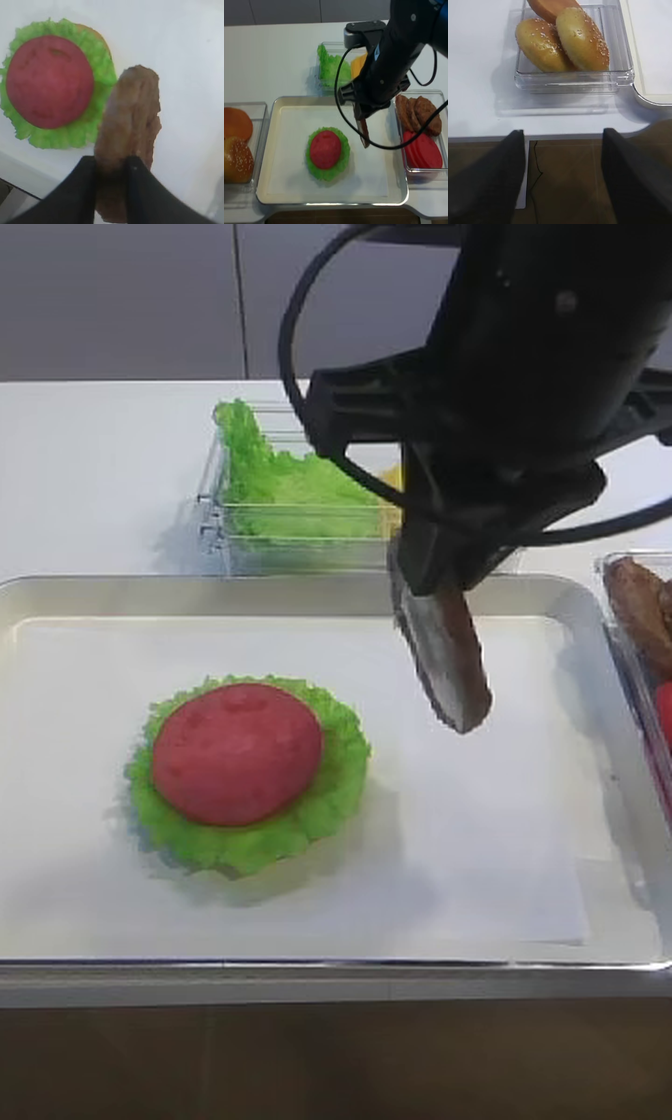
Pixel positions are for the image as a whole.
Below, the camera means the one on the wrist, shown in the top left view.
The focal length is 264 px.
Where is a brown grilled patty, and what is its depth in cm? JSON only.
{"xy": [128, 130], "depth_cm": 11.6}
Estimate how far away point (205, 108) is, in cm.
24.7
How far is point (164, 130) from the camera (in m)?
0.26
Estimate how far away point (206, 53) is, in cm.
24.2
